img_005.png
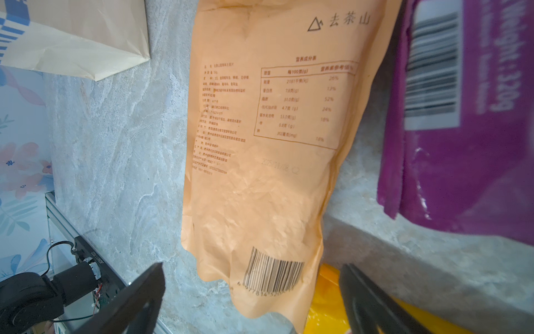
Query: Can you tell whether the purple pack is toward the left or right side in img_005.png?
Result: right
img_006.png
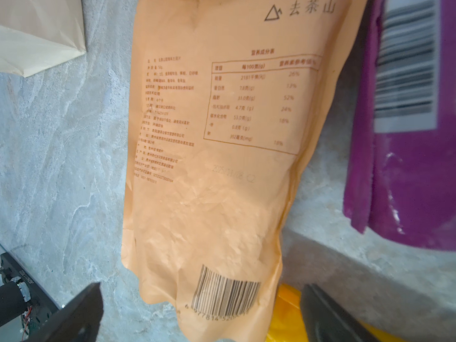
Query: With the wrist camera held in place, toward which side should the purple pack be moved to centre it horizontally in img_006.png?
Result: left
